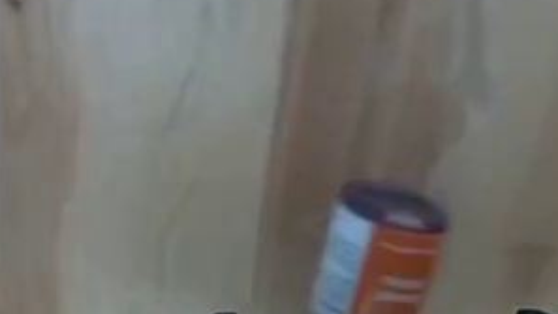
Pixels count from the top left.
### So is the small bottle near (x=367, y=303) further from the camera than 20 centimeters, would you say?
nope

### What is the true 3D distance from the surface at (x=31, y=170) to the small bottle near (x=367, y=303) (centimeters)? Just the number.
6.4

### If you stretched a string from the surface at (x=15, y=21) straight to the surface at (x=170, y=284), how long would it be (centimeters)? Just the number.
5.2

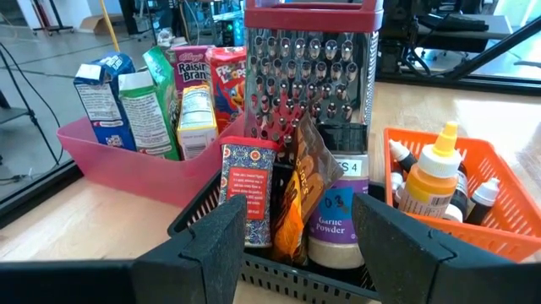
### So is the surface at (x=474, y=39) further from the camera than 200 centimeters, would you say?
nope

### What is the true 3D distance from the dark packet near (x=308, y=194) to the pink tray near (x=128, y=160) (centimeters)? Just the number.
20.2

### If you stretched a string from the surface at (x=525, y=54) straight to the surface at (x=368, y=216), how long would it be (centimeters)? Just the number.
86.2

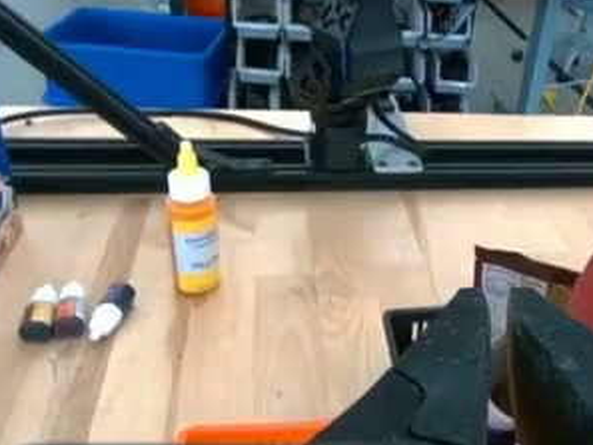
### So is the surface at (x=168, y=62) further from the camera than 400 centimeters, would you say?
nope

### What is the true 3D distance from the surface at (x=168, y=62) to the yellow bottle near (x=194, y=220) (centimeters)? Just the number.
177.2

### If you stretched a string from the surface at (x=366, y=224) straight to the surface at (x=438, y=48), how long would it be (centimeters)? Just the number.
179.6

